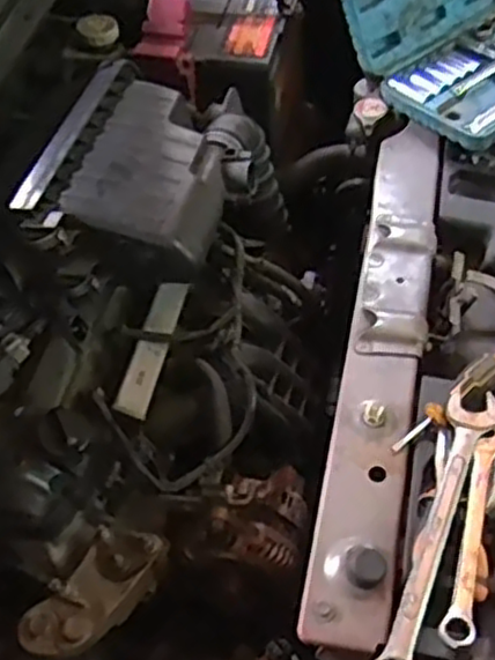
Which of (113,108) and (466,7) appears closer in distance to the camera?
(113,108)

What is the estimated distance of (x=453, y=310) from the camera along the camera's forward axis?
30.70 inches

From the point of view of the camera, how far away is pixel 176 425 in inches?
31.82

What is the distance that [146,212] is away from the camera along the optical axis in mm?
773

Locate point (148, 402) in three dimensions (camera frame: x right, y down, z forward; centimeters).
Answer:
(-9.8, 7.3, 79.0)

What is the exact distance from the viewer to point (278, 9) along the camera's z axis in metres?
1.029

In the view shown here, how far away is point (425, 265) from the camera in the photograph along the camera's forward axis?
32.01 inches

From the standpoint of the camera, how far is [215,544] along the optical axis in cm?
79.2

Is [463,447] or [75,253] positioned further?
[75,253]

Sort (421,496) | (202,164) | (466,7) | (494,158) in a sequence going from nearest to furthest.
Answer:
(421,496)
(202,164)
(494,158)
(466,7)

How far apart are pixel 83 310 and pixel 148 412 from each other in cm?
13.2

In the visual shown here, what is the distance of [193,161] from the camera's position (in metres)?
0.820

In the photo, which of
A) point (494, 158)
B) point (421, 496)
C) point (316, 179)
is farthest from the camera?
point (316, 179)

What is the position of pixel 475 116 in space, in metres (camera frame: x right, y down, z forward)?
(0.268, -0.251, 0.913)

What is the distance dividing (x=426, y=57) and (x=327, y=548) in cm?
67.4

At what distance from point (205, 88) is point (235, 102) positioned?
0.106 metres

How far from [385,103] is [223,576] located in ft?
1.967

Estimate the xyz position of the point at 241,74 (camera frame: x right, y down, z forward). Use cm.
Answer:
(-0.7, -31.6, 98.8)

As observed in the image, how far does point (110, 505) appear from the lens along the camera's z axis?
2.621ft

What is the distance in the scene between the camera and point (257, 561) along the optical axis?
30.57 inches

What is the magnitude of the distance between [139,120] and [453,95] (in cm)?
38.5

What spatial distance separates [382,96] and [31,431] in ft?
1.951

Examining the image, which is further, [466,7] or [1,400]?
[466,7]
